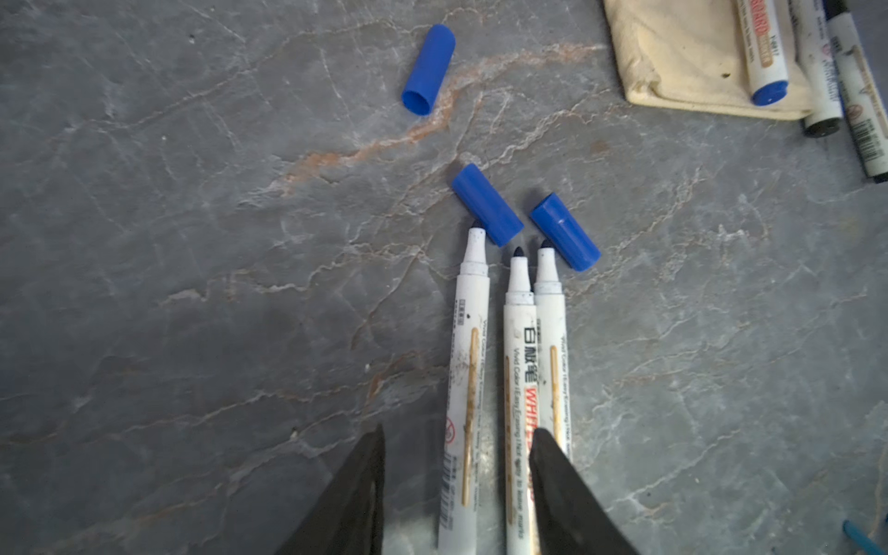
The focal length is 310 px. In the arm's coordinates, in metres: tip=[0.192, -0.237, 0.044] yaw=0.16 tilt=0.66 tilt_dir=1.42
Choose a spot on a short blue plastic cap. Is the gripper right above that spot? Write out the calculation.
Short blue plastic cap: at (473, 188)
Spot straight below the gripper: (428, 421)
Offset right in the picture: about 0.016 m
Offset up in the picture: about 0.090 m
Picture right, in the arm's axes = (cos(yaw), sin(yaw)) = (cos(0.16), sin(0.16)) = (0.987, 0.159)
Picture up, in the arm's axes = (-sin(yaw), cos(yaw)) = (-0.159, 0.987)
Move = offset right * picture right + offset up * picture up = 0.016 * (0.987, 0.159) + 0.090 * (-0.159, 0.987) = (0.001, 0.091) m
New position = tip + move = (0.192, -0.237) + (0.001, 0.091) = (0.193, -0.146) m
Distance to move = sqrt(0.001^2 + 0.091^2) = 0.091 m
Lined up (within 0.02 m)? 0.091 >= 0.02, so no
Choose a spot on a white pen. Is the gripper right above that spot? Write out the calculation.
White pen: at (458, 525)
Spot straight below the gripper: (428, 421)
Offset right in the picture: about 0.011 m
Offset up in the picture: about -0.034 m
Picture right, in the arm's axes = (cos(yaw), sin(yaw)) = (cos(0.16), sin(0.16)) = (0.987, 0.159)
Picture up, in the arm's axes = (-sin(yaw), cos(yaw)) = (-0.159, 0.987)
Move = offset right * picture right + offset up * picture up = 0.011 * (0.987, 0.159) + (-0.034) * (-0.159, 0.987) = (0.016, -0.032) m
New position = tip + move = (0.192, -0.237) + (0.016, -0.032) = (0.208, -0.269) m
Distance to move = sqrt(0.016^2 + (-0.032)^2) = 0.036 m
Lined up (within 0.02 m)? 0.036 >= 0.02, so no
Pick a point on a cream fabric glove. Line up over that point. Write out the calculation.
Cream fabric glove: at (676, 39)
Spot straight below the gripper: (428, 421)
Offset right in the picture: about 0.134 m
Offset up in the picture: about 0.180 m
Picture right, in the arm's axes = (cos(yaw), sin(yaw)) = (cos(0.16), sin(0.16)) = (0.987, 0.159)
Picture up, in the arm's axes = (-sin(yaw), cos(yaw)) = (-0.159, 0.987)
Move = offset right * picture right + offset up * picture up = 0.134 * (0.987, 0.159) + 0.180 * (-0.159, 0.987) = (0.104, 0.199) m
New position = tip + move = (0.192, -0.237) + (0.104, 0.199) = (0.296, -0.038) m
Distance to move = sqrt(0.104^2 + 0.199^2) = 0.225 m
Lined up before the move (within 0.02 m)? 0.225 >= 0.02, so no
